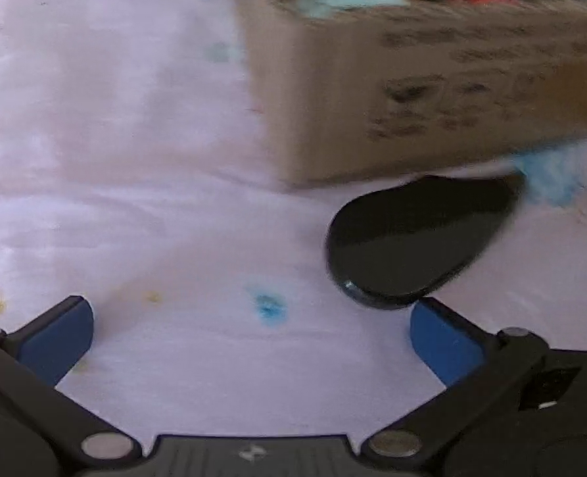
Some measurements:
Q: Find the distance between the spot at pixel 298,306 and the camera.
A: 15.6 cm
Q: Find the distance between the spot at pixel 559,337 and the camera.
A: 15.6 cm
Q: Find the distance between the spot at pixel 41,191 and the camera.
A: 16.3 cm
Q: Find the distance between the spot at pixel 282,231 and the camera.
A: 16.7 cm
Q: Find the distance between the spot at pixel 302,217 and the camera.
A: 17.0 cm
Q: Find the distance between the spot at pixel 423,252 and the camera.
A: 15.8 cm
